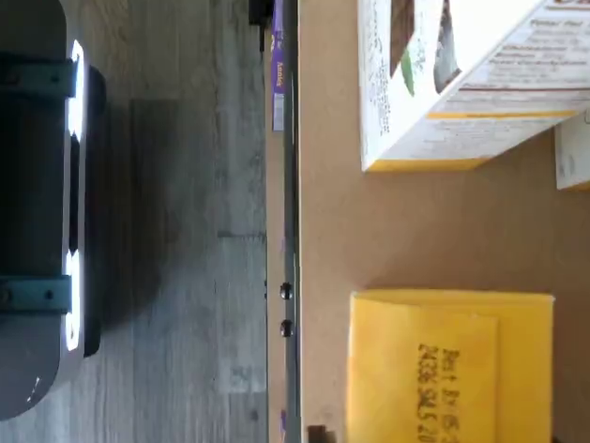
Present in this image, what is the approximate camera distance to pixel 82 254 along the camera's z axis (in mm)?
704

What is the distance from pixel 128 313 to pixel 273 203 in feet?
1.01

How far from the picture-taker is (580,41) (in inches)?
4.68

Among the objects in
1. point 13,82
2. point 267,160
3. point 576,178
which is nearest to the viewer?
point 576,178

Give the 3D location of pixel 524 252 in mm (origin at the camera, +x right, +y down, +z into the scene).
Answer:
(108, 14, 266)

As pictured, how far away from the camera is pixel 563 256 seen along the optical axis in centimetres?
26.6

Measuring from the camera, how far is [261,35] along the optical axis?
3.307 ft

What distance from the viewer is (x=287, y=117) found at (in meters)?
0.31

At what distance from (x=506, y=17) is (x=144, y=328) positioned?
3.010 ft

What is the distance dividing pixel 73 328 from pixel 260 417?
0.40 m

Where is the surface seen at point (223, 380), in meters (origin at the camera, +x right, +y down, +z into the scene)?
(-0.120, 0.268, 0.952)

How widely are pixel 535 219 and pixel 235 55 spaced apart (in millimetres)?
831

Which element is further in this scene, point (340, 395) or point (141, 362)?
point (141, 362)

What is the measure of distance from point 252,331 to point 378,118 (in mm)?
783

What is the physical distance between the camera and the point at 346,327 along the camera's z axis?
257mm

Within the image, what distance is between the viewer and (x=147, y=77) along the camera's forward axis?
1.00m

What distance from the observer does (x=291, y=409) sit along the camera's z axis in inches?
11.42

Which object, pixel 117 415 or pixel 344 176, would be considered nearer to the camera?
pixel 344 176

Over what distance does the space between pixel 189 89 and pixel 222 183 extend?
175 mm

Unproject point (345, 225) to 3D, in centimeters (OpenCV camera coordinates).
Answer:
(2.4, 0.2, 26.1)

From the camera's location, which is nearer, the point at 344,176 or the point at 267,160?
the point at 344,176

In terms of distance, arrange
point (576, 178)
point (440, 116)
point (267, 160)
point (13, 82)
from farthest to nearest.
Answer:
point (267, 160), point (13, 82), point (576, 178), point (440, 116)

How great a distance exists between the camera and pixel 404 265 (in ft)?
0.86
